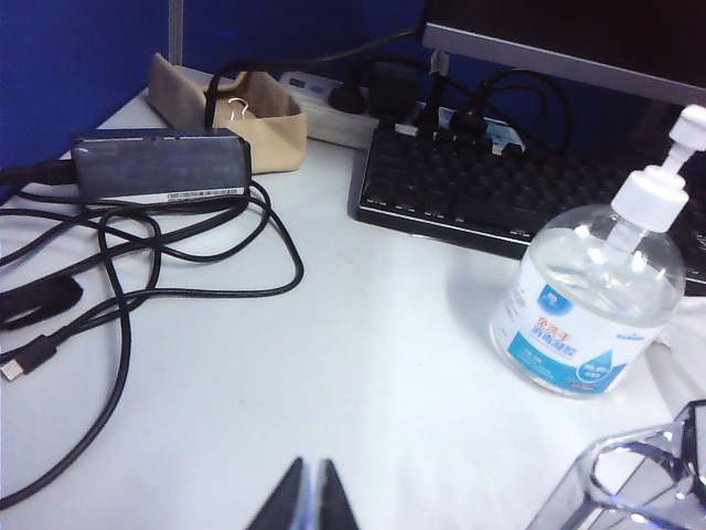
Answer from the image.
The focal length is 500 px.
**How far from the camera would you say the power adapter at column 160, row 165 is?
A) 34 centimeters B) 18 centimeters**
A

**Is the spot at column 178, row 141 nearer to the point the photo was taken from than the spot at column 49, row 319?
A) No B) Yes**
A

**What's the length of the vector from the keyboard at column 484, row 187 to the power adapter at column 160, row 165?
A) 13 centimeters B) 25 centimeters**
B

**distance from camera to the spot at column 237, row 240?
A) 35 centimeters B) 161 centimeters C) 75 centimeters**
A

**Work out how far the keyboard at column 484, row 187 is from the camera's viewpoint.
A) 22 centimeters B) 42 centimeters C) 11 centimeters D) 81 centimeters**
B

